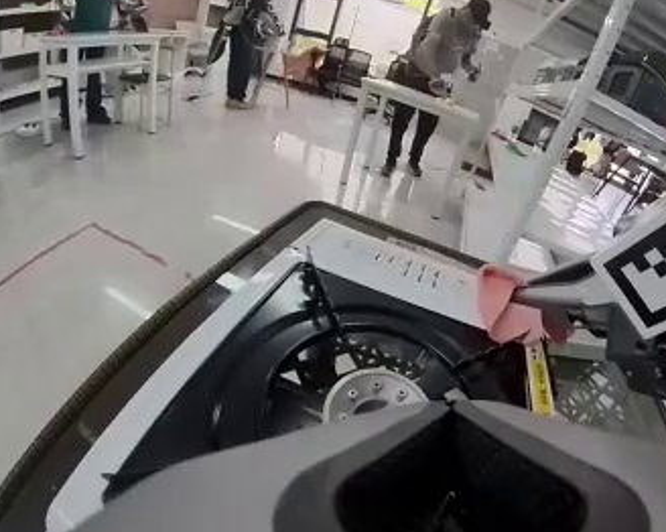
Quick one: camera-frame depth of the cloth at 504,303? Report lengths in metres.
0.241 m

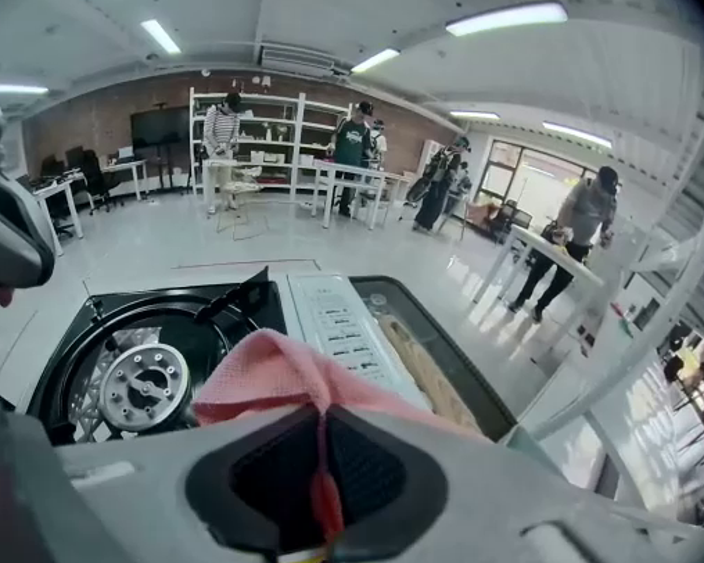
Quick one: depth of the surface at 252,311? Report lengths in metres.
0.173 m

